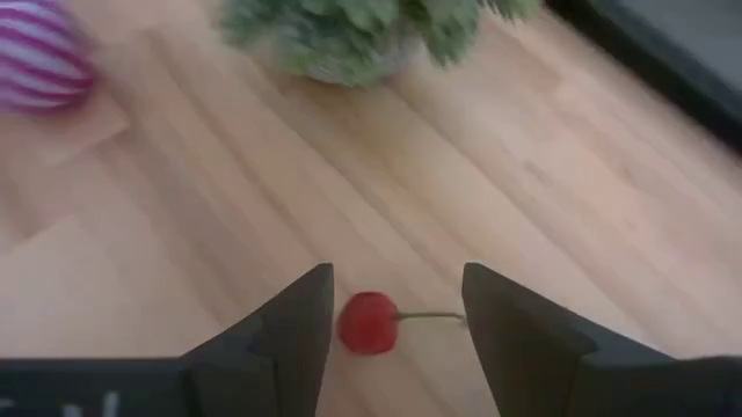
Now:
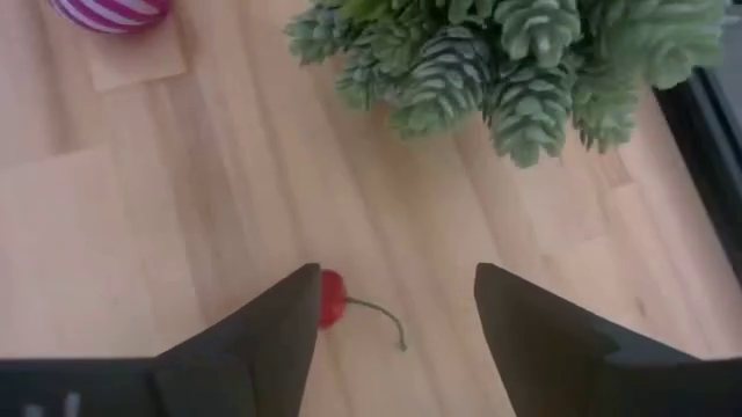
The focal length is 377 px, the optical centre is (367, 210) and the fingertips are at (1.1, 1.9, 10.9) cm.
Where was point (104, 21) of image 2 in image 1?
[36, 93]
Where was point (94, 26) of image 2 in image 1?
[29, 102]
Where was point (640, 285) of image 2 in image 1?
[617, 156]
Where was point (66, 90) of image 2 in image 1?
[17, 178]
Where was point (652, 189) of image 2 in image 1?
[583, 80]
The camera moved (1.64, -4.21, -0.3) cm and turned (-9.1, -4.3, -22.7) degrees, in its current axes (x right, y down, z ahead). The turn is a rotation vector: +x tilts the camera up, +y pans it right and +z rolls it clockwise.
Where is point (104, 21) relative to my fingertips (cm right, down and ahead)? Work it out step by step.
Same point in image 1: (36, 93)
Lens distortion: small
Without the rotation = (36, 93) rotated by (9.1, 4.3, 22.7) degrees = (139, -87)
Disparity in y = -87 − 21 = -108 px
Pixels from centre = -87 − 210 = -297 px
Depth = (focal length × move down − pixels from centre × move ahead) ÷ disparity = (377 × (-4.21) − (-297) × (-0.3)) ÷ (-108) = (-1587.17 − 89.1) ÷ (-108) = -1676.27 ÷ (-108) = 15.5 cm
Right of the camera = (x − centre x) × depth ÷ focal length = (104 − 367) × 15.5 ÷ 377 = -10.8 cm
Down from the camera = (y − centre y) × depth ÷ focal length = (21 − 210) × 15.5 ÷ 377 = -7.8 cm
Offset = (right, down, depth) − fingertips = (-10.8, -7.8, 15.5) − (1.1, 1.9, 10.9) = (-11.9, -9.7, 4.6) cm
Between the fingers? no
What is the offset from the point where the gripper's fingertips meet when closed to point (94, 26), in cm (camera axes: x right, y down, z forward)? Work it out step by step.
Same point in image 1: (29, 102)
Lens distortion: small
Without the rotation = (29, 102) rotated by (9.1, 4.3, 22.7) degrees = (130, -80)
Disparity in y = -80 − 26 = -106 px
Pixels from centre = -80 − 210 = -290 px
Depth = (focal length × move down − pixels from centre × move ahead) ÷ disparity = (377 × (-4.21) − (-290) × (-0.3)) ÷ (-106) = (-1587.17 − 87) ÷ (-106) = -1674.17 ÷ (-106) = 15.8 cm
Right of the camera ≈ -11.6 cm
Down from the camera ≈ -7.8 cm
Offset = (right, down, depth) − fingertips = (-11.6, -7.8, 15.8) − (1.1, 1.9, 10.9) = (-12.7, -9.7, 4.9) cm
Between the fingers? no
